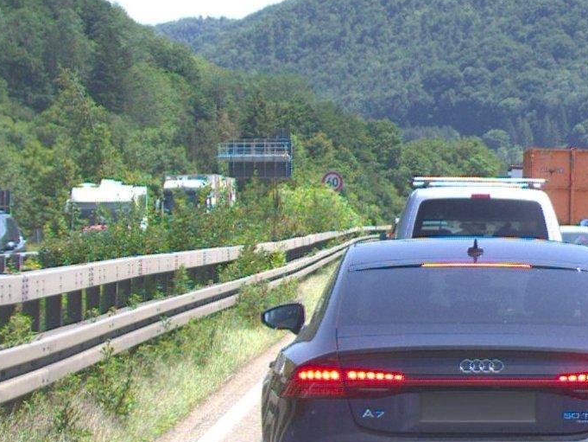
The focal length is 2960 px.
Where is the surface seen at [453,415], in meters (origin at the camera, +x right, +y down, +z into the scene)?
(0.62, 0.75, 11.40)

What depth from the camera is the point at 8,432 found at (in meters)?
15.7

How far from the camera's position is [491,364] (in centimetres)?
1176

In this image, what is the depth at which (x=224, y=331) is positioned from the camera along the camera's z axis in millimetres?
29992

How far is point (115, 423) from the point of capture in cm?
1865

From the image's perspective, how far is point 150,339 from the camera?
2425 cm

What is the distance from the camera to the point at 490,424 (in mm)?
11752

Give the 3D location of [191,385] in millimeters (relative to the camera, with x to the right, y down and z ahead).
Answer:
(-803, 1274, 23119)

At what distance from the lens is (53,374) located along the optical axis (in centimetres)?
1859

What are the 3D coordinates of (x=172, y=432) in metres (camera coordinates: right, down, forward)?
(-0.81, 1.39, 19.77)

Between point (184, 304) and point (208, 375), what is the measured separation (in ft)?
17.7

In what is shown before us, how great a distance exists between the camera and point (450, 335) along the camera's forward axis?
472 inches

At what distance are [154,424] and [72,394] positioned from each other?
23.3 inches

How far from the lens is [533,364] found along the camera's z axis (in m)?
11.7
